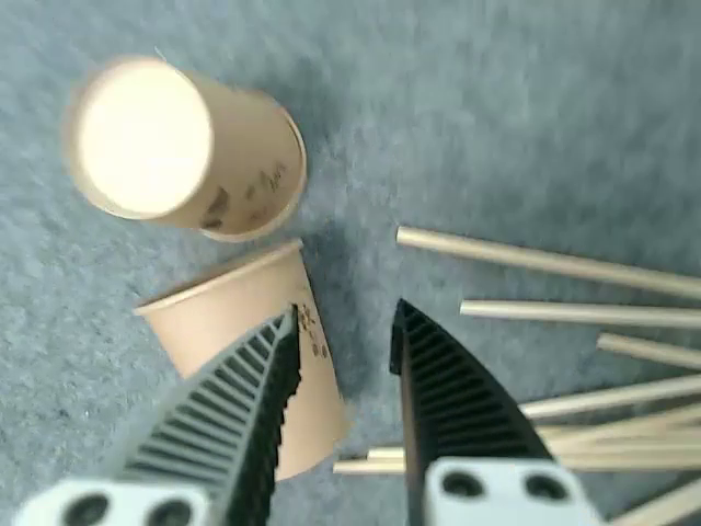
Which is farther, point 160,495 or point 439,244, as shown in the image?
point 439,244

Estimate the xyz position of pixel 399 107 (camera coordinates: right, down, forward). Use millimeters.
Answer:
(26, -67, 223)

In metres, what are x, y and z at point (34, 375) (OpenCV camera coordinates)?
(-0.166, 0.063, 0.271)

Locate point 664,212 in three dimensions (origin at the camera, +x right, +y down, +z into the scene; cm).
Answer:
(13.8, -2.0, 21.3)

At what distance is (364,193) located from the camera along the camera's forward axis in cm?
22.8

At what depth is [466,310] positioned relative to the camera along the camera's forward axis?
0.736ft

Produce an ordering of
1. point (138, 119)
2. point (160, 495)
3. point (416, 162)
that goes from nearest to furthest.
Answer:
1. point (160, 495)
2. point (138, 119)
3. point (416, 162)

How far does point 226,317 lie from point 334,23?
140 millimetres

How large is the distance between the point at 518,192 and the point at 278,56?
0.126 m

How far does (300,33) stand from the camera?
0.743 feet

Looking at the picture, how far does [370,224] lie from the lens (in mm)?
228

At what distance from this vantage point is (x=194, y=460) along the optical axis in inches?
3.29

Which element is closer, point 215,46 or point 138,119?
point 138,119

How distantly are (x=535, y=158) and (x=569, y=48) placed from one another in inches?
1.82

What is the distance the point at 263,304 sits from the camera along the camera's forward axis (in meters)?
0.192

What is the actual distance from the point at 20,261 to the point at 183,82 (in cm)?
17.9

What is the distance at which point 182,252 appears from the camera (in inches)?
9.87

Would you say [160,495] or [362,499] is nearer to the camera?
[160,495]

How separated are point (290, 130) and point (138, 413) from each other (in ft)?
0.557

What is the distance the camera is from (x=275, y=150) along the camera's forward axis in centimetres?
20.4

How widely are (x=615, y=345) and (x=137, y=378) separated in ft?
0.762

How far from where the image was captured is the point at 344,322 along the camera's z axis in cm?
23.7

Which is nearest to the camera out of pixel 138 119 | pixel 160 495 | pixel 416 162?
pixel 160 495
